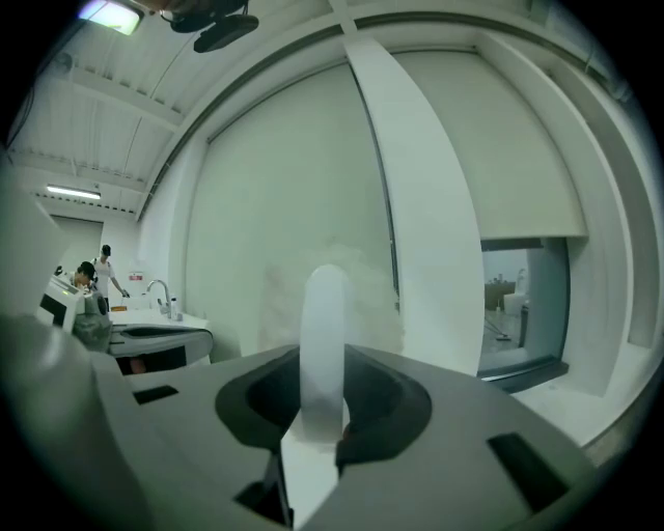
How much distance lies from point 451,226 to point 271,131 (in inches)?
46.48

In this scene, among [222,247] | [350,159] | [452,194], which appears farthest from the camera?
[222,247]

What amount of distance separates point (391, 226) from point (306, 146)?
0.62m

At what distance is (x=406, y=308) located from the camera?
13.96 inches

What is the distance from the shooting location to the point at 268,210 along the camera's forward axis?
2.419 ft

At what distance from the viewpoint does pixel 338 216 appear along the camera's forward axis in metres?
0.61

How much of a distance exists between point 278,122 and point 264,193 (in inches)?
22.69

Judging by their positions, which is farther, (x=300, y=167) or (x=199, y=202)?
(x=199, y=202)

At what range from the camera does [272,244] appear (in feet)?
2.30

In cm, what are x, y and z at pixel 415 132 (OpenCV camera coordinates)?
(26.1, -41.7, 37.0)

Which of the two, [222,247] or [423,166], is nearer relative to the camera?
[423,166]

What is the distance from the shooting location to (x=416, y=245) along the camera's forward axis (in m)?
0.36

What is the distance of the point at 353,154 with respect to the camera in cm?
61.3

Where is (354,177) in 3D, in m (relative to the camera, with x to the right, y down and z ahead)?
(0.091, -0.364, 0.603)

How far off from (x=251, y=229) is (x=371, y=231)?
1.998 ft

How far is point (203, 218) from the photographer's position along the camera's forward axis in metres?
0.99

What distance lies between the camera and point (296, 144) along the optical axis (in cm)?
72.9
